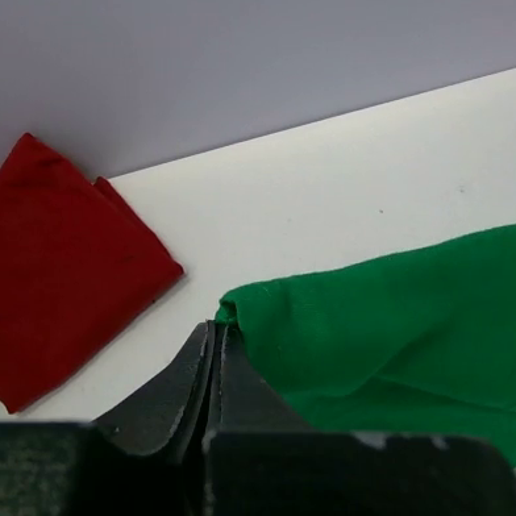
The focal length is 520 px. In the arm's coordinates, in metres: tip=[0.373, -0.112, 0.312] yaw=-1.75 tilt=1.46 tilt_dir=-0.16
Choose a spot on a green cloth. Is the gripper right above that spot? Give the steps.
Green cloth: at (512, 335)
Where the gripper would land: (306, 503)
Gap right in the picture ≈ 0.100 m
Gap up in the picture ≈ 0.020 m
Picture right, in the arm's axes = (cos(yaw), sin(yaw)) = (cos(-1.75), sin(-1.75)) = (-0.178, -0.984)
Picture up, in the arm's axes = (-sin(yaw), cos(yaw)) = (0.984, -0.178)
Move = gap right · picture right + gap up · picture up = 0.100 · (-0.178, -0.984) + 0.020 · (0.984, -0.178) = (0.002, -0.102) m
Goal = tip + move = (0.373, -0.112) + (0.002, -0.102) = (0.375, -0.214) m
Distance to move = √(0.002² + (-0.102)²) = 0.102 m
Lined up (within 0.02 m)? 0.102 ≥ 0.02, so no
